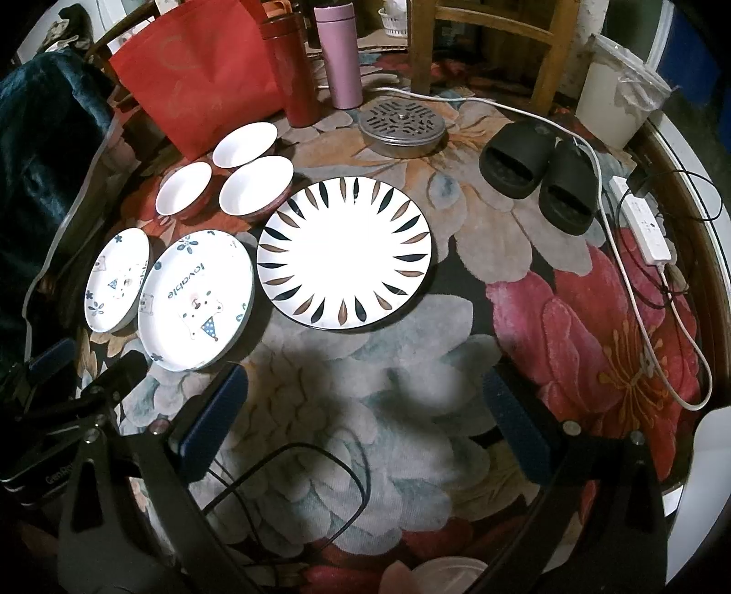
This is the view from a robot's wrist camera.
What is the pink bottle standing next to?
The pink bottle is standing next to a red bottle.
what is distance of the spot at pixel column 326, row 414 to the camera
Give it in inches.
Around 10.4 inches.
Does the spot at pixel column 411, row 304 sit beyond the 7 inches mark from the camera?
Yep.
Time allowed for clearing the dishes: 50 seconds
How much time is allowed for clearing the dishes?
50 seconds
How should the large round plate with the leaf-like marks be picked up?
Grip it gently by the rim and keep it level.
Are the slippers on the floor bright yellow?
No, they are black.
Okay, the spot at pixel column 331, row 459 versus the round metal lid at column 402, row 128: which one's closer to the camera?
The spot at pixel column 331, row 459.
